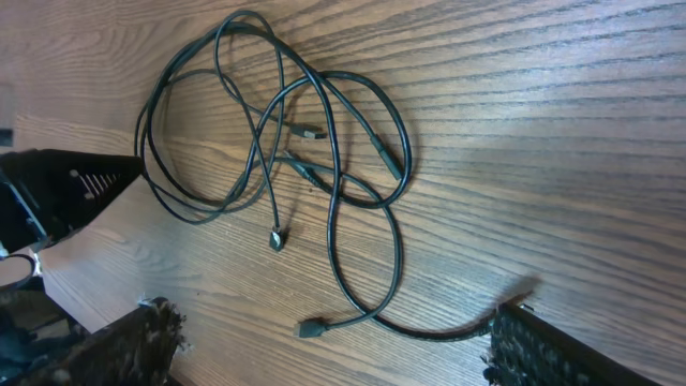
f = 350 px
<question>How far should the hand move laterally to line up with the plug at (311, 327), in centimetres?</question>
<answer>About 2.7 centimetres left.</answer>
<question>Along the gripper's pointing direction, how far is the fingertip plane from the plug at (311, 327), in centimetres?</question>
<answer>About 16.5 centimetres along the axis.</answer>
